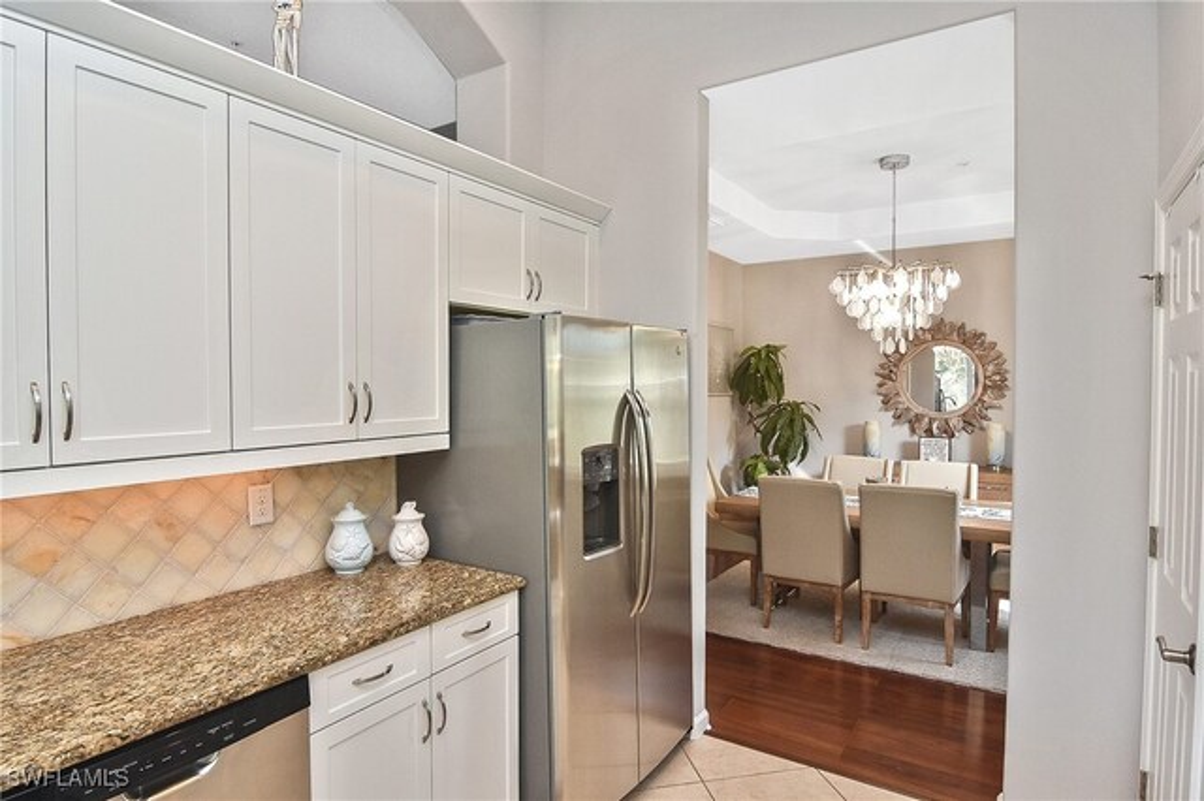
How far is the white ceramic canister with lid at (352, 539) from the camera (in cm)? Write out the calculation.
Opposite edges: (349, 502), (349, 575)
Physical size ~ 24.4 cm
Size in pixels = 575 - 502 = 73 px
Focal length ~ 660 px
Depth = focal length * physical size / size in pixels = 660 * 24.4 / 73 = 220.6 cm
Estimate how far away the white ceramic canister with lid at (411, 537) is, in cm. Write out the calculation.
Opposite edges: (408, 500), (408, 566)
Physical size ~ 23.0 cm
Size in pixels = 566 - 500 = 66 px
Depth = focal length * physical size / size in pixels = 660 * 23.0 / 66 = 230.0 cm
